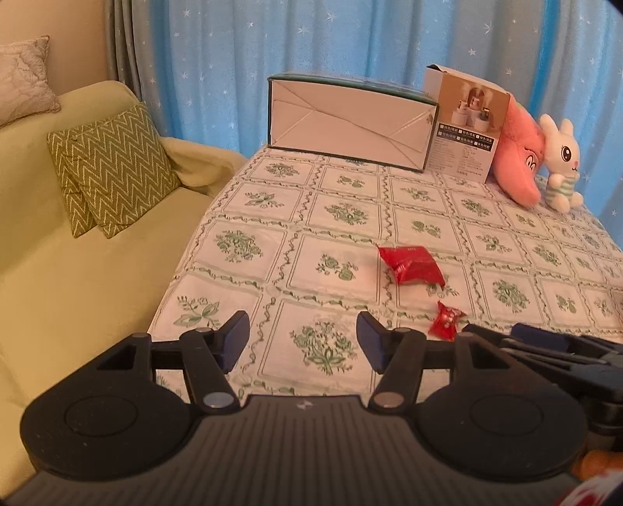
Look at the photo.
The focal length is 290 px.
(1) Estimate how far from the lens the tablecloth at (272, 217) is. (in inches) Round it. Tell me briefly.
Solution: Somewhere near 13 inches.
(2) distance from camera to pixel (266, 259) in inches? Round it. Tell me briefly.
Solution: The depth is 11 inches.
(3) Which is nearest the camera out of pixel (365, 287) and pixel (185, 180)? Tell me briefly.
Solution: Pixel (365, 287) is nearer the lens.
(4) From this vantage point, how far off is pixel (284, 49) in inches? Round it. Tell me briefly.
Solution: Looks like 29 inches.
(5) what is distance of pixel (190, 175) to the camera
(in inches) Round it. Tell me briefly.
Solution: That's 39 inches.
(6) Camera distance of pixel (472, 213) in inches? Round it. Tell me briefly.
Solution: I'd estimate 15 inches.
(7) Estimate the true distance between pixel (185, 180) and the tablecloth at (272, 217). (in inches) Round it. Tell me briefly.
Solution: Approximately 33 inches.
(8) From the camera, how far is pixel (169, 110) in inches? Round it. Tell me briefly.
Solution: Somewhere near 41 inches.
